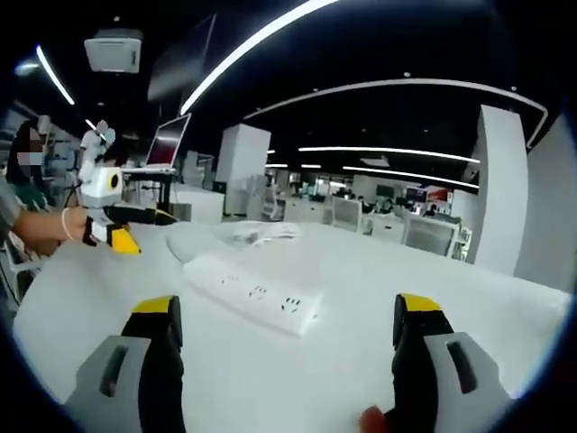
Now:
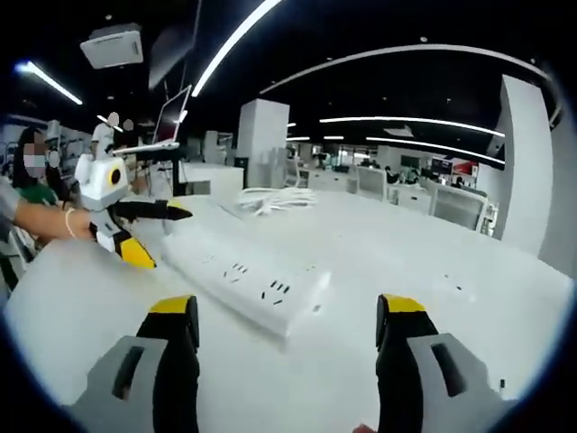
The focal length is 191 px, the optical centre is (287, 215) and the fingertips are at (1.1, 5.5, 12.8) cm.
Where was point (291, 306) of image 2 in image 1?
[289, 320]
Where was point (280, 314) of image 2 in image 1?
[280, 324]
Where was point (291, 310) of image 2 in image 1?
[290, 323]
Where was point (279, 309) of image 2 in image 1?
[278, 321]
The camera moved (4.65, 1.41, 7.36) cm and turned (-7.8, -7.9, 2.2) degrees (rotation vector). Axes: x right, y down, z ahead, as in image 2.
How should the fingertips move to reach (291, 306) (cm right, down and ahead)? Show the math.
Same point in image 1: (289, 320)
Lens distortion: too large to triangulate
Estimated depth ~ 13.5 cm
Right of the camera ~ 0.3 cm
Down from the camera ~ 7.0 cm
From the fingertips = (right, down, depth) - fingertips = (0.3, 7.0, 13.5) - (1.1, 5.5, 12.8) = (-0.8, 1.5, 0.7) cm
Between the fingers? maybe
